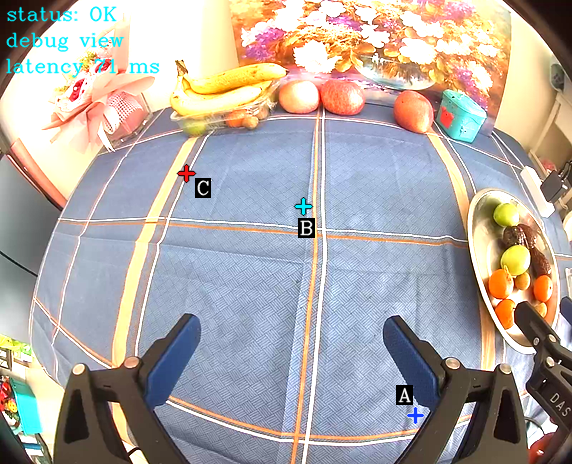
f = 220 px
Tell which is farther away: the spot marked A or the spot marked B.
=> the spot marked B
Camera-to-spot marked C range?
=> 28.7cm
